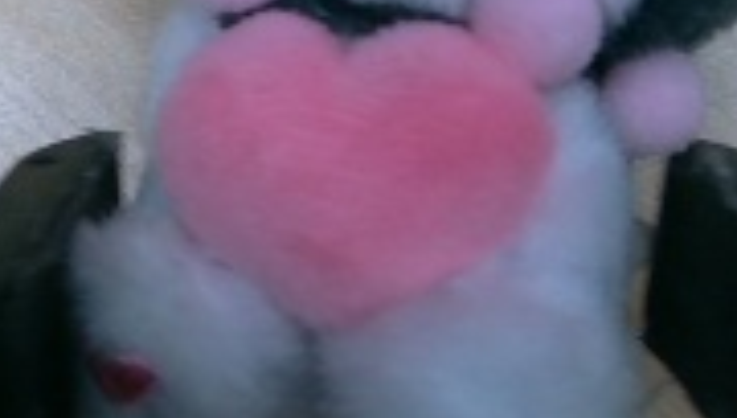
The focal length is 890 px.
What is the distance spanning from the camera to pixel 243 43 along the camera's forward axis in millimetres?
62

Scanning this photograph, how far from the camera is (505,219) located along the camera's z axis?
0.064 m

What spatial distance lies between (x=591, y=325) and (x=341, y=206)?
0.80 inches

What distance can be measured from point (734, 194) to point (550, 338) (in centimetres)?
3.1

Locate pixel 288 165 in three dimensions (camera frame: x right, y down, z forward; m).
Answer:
(-0.005, -0.003, 0.060)

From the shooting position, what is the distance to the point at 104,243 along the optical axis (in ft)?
0.235

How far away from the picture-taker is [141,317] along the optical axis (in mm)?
68

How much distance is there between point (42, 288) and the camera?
0.071 metres

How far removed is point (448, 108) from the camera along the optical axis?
0.061 m

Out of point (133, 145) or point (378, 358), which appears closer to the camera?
point (378, 358)

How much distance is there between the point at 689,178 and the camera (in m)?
0.089

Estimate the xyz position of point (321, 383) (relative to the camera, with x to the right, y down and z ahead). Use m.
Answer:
(-0.004, 0.013, 0.067)

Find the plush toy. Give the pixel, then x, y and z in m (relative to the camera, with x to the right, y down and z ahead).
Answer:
(431, 84), at (0.004, -0.009, 0.061)

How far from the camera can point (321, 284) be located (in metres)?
0.062

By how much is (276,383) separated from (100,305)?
0.016 metres

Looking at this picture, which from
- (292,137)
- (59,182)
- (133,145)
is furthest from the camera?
(133,145)

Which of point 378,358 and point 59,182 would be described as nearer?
point 378,358

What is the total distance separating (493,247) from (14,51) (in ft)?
0.266
